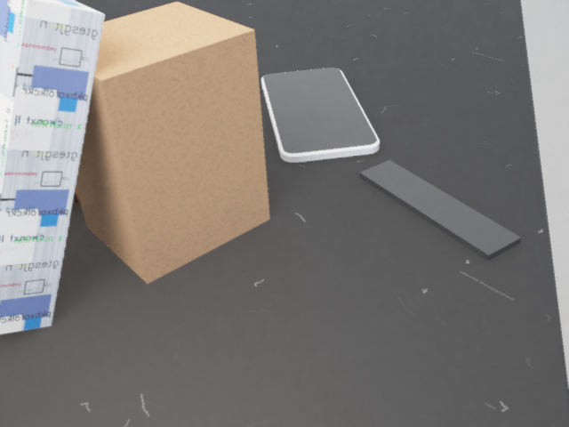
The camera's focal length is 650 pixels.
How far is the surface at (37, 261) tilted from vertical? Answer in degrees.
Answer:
0
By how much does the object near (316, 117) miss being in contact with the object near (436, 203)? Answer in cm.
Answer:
1.9
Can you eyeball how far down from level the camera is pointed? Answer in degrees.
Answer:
35
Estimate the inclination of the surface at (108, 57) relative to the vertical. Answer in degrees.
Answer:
90
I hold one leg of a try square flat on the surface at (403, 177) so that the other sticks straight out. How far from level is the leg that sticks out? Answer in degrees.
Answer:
90
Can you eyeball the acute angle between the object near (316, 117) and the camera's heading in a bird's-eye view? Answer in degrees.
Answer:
6
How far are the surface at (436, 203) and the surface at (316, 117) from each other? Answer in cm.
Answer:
14.6
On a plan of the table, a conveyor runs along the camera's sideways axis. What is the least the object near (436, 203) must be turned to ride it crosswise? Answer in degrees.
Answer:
32
